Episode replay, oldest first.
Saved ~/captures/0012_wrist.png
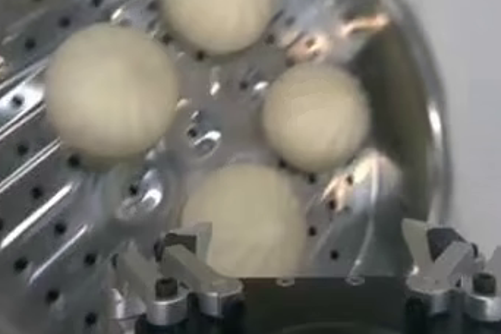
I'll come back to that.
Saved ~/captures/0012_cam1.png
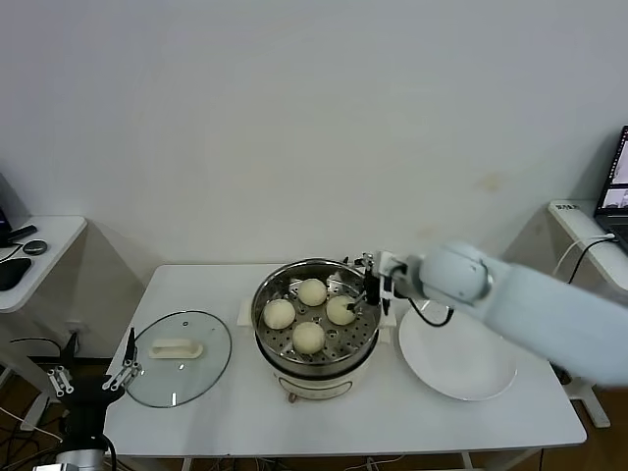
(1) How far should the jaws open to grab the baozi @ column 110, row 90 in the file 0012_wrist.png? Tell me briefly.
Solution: For the baozi @ column 110, row 90 in the file 0012_wrist.png, the width is 6.9 centimetres.
